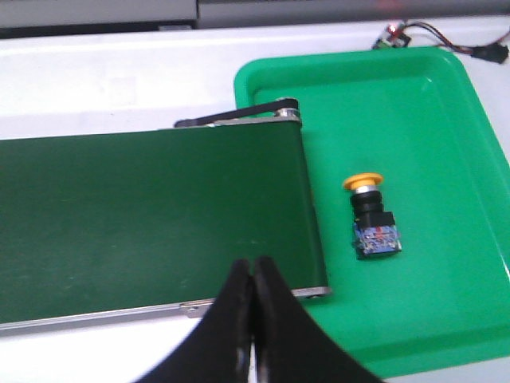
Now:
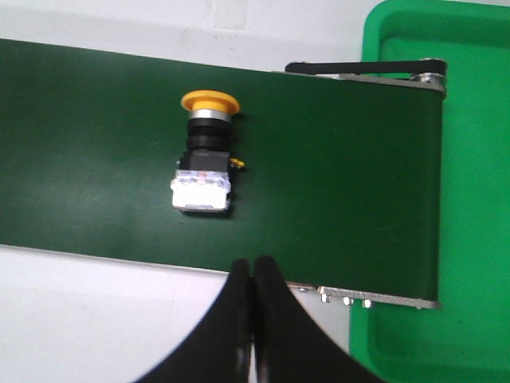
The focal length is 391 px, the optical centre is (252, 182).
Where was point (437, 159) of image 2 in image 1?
[304, 172]
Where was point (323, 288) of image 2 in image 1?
hidden
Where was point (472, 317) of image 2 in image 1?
[374, 301]
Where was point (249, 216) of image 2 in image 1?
[156, 251]
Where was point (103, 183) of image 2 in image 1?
[16, 251]
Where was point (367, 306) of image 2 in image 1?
hidden
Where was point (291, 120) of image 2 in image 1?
[180, 165]
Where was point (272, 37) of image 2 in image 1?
[162, 106]
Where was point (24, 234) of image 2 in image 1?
out of view
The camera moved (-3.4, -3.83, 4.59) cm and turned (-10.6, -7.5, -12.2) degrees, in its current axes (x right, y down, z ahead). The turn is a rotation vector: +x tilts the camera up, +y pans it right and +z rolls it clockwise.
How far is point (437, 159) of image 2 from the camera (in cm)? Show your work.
Same point in image 1: (304, 172)
Lens distortion: small
With the camera's turn undone = (304, 172) rotated by (10.6, 7.5, 12.2) degrees = (368, 115)
Shift in x = 368 - 437 = -69 px
Pixels from centre = 368 - 252 = 116 px
Depth = (focal length * move right - pixels from centre * move ahead) / shift = (391 * (-3.4) - 116 * 4.59) / (-69) = (-1329.4 - 532.44) / (-69) = -1861.84 / (-69) = 27.0 cm
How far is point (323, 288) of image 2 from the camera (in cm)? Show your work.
Same point in image 1: hidden, so can't triangulate
Depth by eye ≈ 25.2 cm
